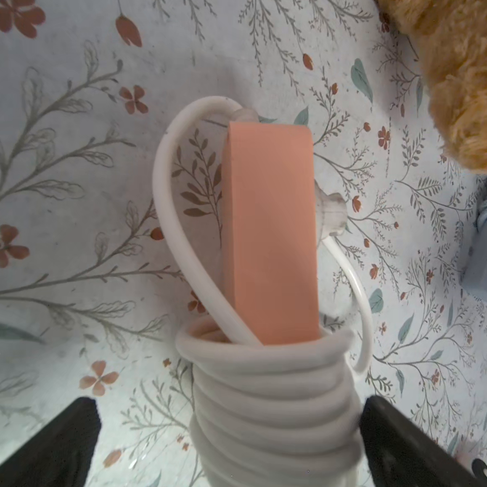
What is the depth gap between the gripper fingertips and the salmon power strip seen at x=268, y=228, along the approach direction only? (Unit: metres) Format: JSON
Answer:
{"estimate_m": 0.034}
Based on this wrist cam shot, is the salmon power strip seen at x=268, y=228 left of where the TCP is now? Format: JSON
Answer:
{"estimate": false}
